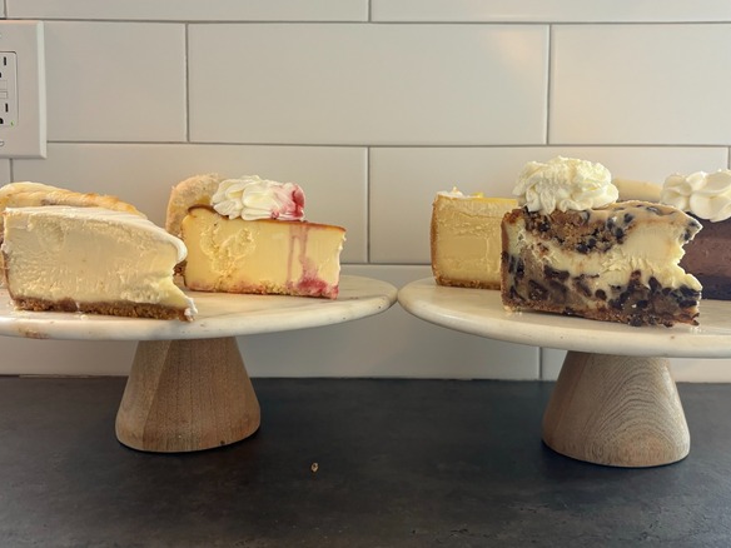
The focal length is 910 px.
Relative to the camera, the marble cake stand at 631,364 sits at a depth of 0.58 m.
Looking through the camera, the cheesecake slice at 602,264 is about 0.56 m away.
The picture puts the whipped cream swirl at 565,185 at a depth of 0.57 m.
